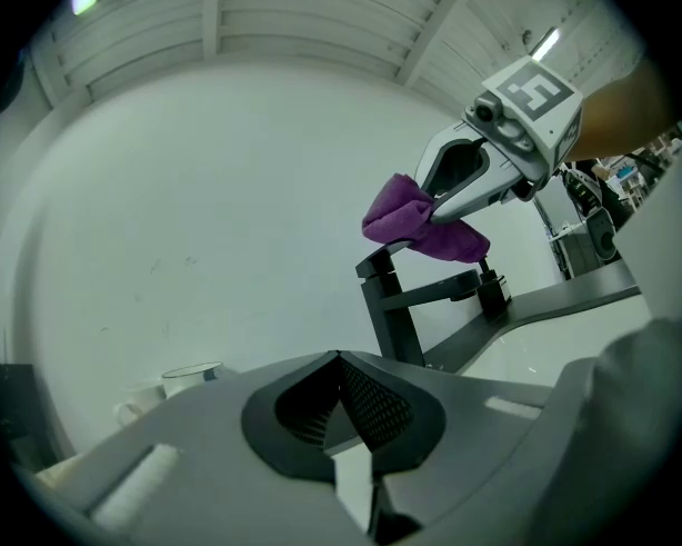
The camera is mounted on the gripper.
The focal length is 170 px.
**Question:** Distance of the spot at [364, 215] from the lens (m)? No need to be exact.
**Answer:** About 0.33 m

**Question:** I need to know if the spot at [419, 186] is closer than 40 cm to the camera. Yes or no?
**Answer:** Yes

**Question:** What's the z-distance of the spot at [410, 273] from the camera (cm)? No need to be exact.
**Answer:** About 33 cm

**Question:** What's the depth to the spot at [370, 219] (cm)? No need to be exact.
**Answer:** About 16 cm

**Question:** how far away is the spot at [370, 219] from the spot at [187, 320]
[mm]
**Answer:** About 277 mm

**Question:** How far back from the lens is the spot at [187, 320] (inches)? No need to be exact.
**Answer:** About 7 in

